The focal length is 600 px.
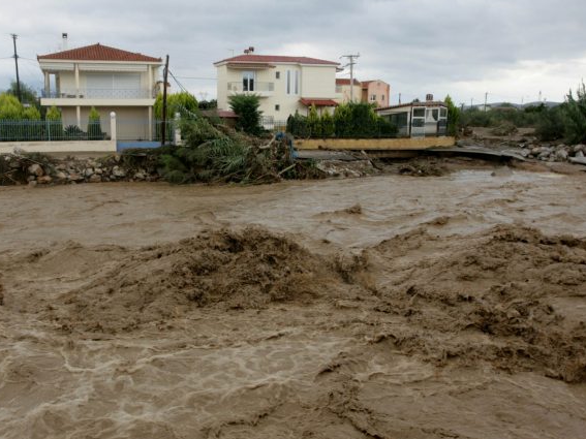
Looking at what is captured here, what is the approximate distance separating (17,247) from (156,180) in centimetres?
1237

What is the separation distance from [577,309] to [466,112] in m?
52.2

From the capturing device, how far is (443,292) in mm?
7330

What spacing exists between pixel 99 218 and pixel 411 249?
767 cm

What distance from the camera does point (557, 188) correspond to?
64.1 ft

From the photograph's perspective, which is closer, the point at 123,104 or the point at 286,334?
the point at 286,334

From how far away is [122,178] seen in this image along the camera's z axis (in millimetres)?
22760

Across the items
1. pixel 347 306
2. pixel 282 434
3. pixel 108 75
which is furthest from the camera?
pixel 108 75

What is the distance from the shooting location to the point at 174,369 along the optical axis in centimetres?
544

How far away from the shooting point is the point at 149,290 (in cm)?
715

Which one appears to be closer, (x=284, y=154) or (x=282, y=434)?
(x=282, y=434)

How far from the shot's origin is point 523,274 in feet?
25.4

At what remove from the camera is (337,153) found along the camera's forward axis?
89.8 ft

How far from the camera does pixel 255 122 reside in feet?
108

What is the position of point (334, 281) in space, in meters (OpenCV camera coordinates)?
(0.53, 0.83, 8.09)

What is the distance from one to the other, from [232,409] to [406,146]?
28620mm

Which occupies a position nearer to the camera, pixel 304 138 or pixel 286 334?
pixel 286 334

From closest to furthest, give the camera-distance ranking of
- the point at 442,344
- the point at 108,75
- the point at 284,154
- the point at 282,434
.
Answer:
the point at 282,434, the point at 442,344, the point at 284,154, the point at 108,75

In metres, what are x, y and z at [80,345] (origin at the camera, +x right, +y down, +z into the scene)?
(-2.17, 1.28, 5.92)

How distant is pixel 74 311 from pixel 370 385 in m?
3.66

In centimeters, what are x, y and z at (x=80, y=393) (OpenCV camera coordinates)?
(-180, 147, 491)

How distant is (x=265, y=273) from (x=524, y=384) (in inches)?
134

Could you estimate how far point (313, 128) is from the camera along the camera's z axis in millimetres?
34882
